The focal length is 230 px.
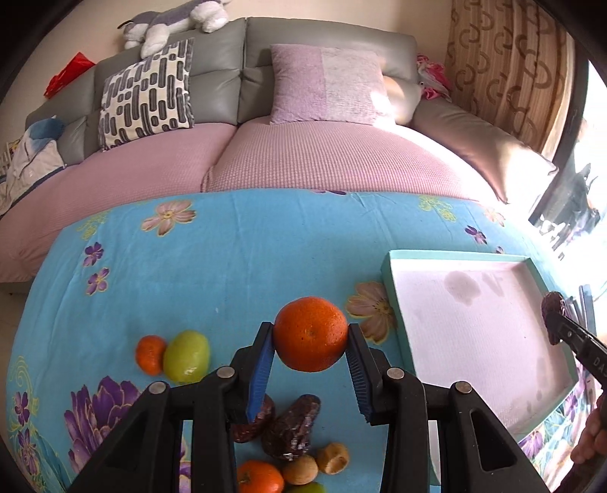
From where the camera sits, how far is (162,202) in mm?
318

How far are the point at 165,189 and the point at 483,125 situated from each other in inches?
39.08

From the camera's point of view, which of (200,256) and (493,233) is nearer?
(200,256)

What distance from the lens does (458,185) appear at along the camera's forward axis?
448 millimetres

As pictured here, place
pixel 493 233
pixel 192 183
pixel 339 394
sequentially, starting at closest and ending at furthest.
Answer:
pixel 339 394 < pixel 493 233 < pixel 192 183

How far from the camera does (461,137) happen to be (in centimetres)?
57.8

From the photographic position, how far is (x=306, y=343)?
0.102 metres

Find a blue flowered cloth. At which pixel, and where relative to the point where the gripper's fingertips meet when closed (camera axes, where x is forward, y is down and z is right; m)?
[228,258], offset (0.125, -0.045, -0.090)

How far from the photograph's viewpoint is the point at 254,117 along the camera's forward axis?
2.410ft

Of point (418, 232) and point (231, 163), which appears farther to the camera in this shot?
point (231, 163)

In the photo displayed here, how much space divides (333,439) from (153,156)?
2.186ft

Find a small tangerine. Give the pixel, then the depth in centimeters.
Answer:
[151, 355], 15.3 centimeters

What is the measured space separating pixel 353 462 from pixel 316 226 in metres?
0.265

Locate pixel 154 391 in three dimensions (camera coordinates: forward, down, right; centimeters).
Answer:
(6.1, 4.4, -5.4)

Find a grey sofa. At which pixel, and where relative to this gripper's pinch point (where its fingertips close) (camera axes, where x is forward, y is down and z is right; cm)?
[235, 76], offset (51.9, -78.3, -28.0)

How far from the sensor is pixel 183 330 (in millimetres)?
196

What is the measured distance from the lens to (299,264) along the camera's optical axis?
0.259 m

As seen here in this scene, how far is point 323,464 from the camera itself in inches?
4.74

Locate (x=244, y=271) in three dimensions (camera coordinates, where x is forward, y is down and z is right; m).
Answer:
(0.247, 0.004, -0.068)

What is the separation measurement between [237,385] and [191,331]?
0.418 feet

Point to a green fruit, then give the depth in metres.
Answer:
(187, 355), 0.157 metres
